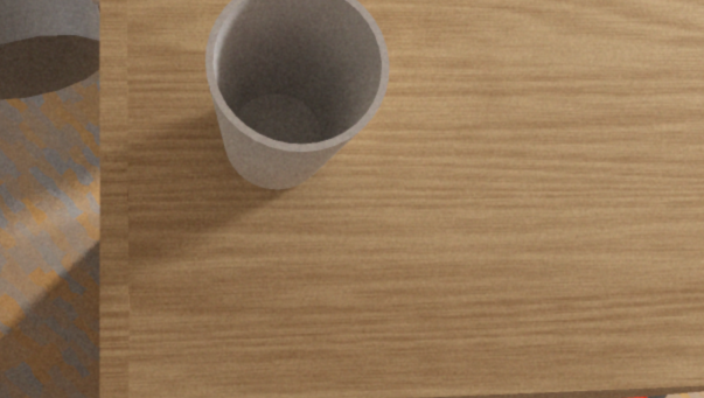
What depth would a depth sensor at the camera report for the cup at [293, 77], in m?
0.475
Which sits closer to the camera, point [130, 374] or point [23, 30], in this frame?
point [130, 374]
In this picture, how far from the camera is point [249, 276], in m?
0.475
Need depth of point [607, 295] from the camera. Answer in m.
0.500
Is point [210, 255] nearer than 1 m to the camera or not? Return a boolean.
True
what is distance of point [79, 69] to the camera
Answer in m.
0.679
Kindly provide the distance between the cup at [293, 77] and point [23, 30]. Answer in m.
0.220
